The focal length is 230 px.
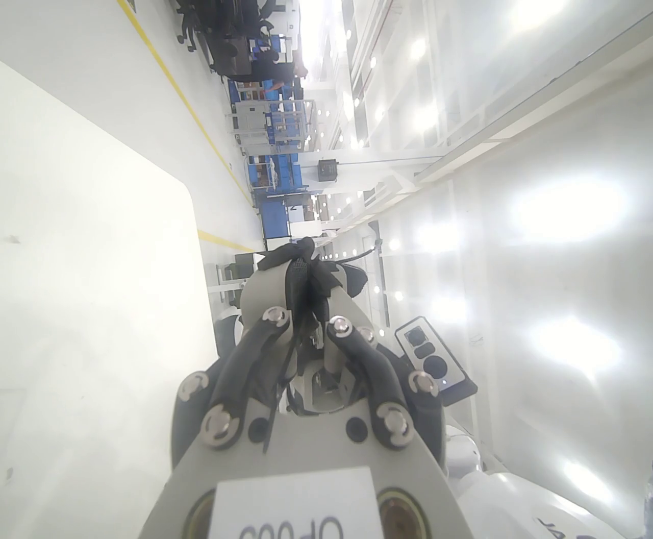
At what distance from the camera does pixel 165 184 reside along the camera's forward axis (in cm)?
53.3

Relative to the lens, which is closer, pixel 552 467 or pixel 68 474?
pixel 68 474

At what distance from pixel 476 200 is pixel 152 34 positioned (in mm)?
7686

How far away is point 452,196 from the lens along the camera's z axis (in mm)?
7341

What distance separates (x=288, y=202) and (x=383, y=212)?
14.289 feet

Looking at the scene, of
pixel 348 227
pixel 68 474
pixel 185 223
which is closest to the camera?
pixel 68 474

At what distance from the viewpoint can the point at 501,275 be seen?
622.4 cm

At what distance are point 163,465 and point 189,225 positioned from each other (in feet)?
1.711

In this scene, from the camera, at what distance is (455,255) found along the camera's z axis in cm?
739.2

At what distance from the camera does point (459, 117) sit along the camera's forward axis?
6313mm

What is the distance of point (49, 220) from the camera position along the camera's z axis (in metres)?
0.262

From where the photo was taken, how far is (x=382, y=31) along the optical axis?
23.996 feet

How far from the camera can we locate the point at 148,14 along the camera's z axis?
1912 mm

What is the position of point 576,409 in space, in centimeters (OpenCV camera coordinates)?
(574.9, 309.5, 498.4)

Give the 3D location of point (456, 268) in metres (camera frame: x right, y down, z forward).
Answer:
(4.609, 0.030, 7.363)

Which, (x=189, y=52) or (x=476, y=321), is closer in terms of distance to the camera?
(x=189, y=52)

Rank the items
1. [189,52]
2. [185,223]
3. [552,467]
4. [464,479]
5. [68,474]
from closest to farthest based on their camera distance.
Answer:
[68,474] → [464,479] → [185,223] → [189,52] → [552,467]

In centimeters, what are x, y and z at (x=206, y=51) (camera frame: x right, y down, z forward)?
(-164.3, -329.9, 346.8)

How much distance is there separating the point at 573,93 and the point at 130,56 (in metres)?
6.464

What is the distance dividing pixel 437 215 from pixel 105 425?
8846mm

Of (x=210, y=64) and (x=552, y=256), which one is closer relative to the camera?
(x=210, y=64)

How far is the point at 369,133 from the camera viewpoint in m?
8.515

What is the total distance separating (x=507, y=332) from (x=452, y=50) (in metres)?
7.765
